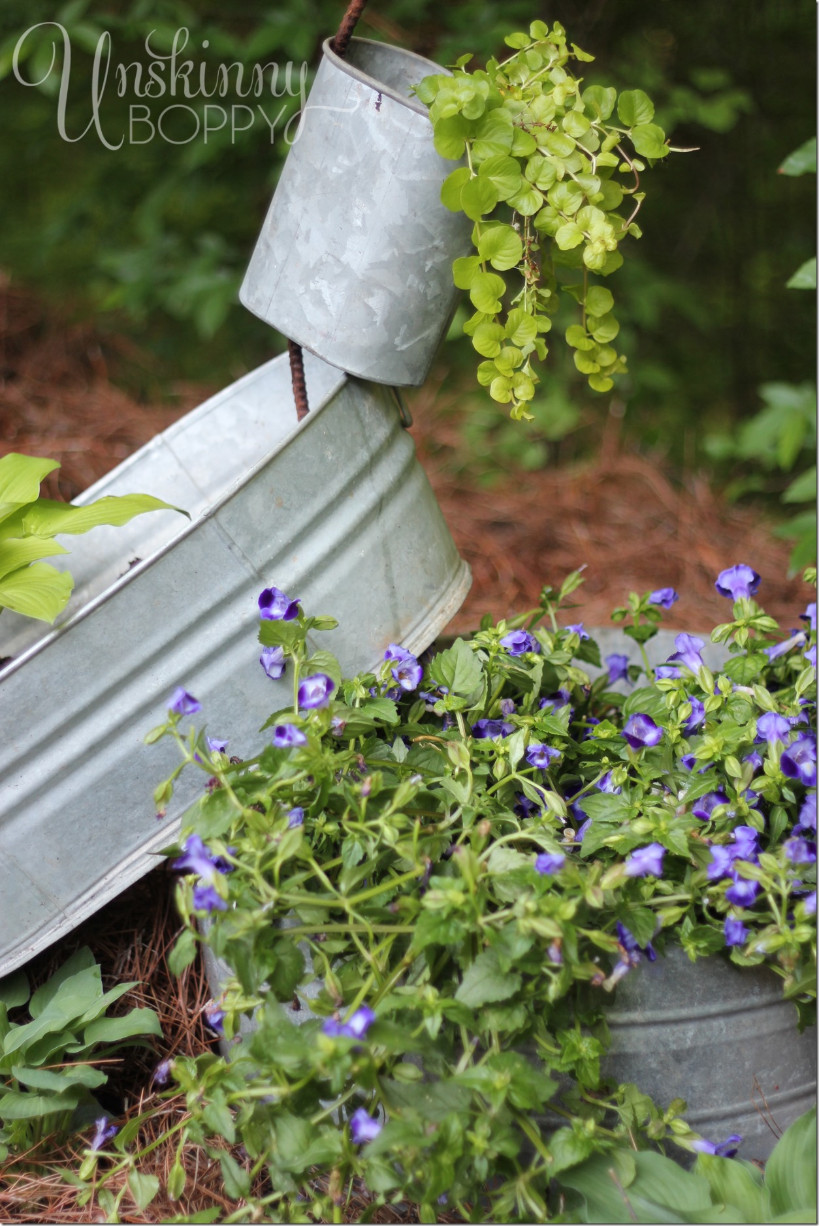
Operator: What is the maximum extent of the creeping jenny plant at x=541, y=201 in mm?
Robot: 242
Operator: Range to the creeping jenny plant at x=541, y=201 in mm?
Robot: 930
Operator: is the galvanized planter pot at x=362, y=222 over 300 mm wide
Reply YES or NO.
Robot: NO
